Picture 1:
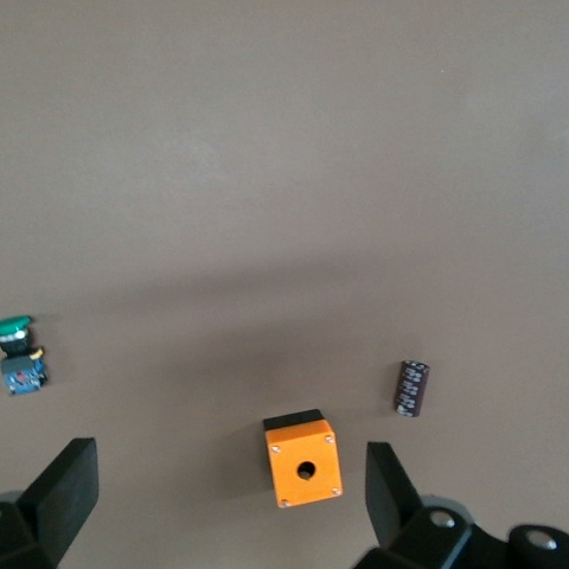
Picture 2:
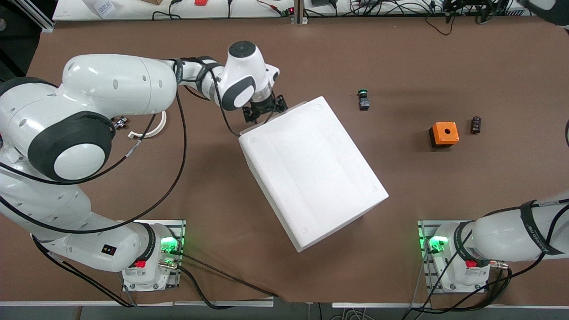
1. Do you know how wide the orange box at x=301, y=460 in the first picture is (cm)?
7.6cm.
